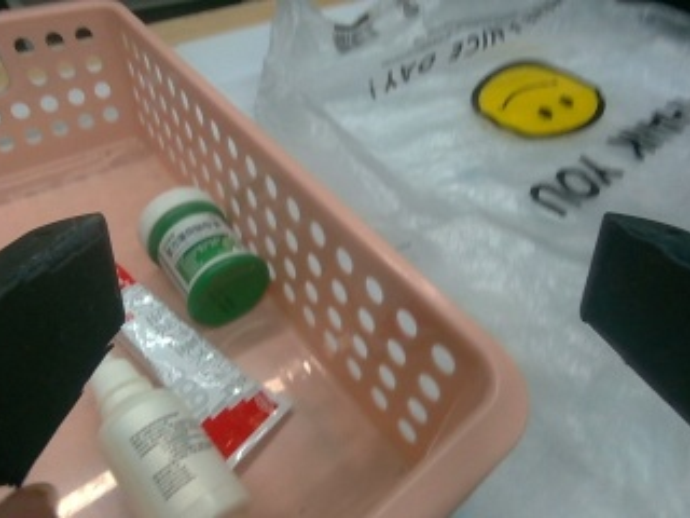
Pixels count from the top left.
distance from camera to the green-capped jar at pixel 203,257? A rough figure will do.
19 centimetres.
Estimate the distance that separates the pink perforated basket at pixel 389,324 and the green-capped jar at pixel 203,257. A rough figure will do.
9 centimetres.
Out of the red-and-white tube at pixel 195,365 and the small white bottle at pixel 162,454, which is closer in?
The small white bottle.
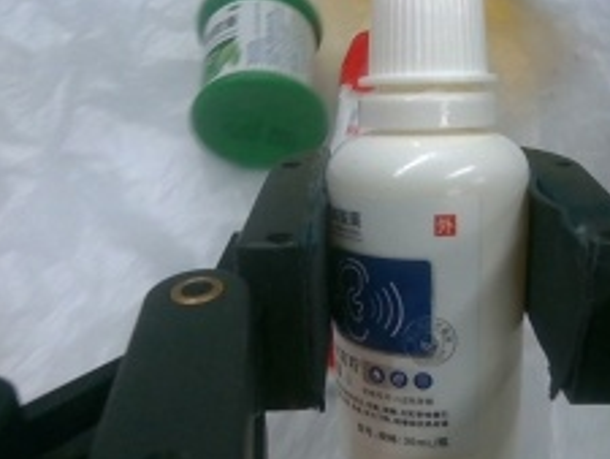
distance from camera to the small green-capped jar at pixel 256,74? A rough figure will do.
16 centimetres.
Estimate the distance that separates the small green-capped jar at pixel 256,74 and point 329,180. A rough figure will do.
8 centimetres.
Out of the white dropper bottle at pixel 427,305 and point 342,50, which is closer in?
The white dropper bottle at pixel 427,305.
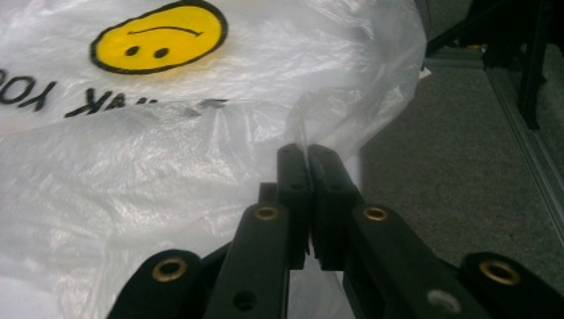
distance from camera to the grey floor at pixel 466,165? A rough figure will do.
92 centimetres.
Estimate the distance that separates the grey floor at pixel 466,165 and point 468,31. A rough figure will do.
56 centimetres.
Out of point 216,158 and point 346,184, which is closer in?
Point 346,184.
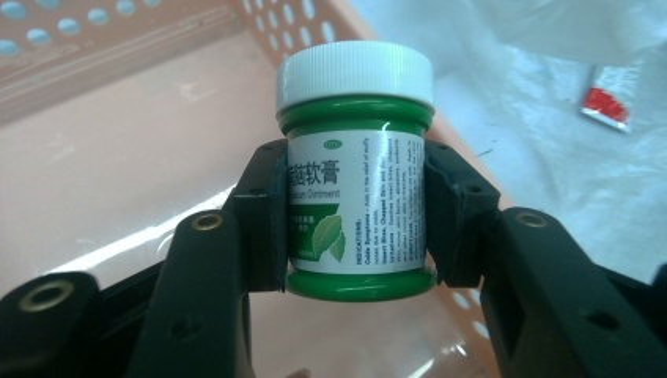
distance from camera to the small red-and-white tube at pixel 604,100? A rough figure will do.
22 centimetres.
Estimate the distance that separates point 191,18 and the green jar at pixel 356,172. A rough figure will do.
20 centimetres.
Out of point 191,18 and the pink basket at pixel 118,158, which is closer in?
The pink basket at pixel 118,158.
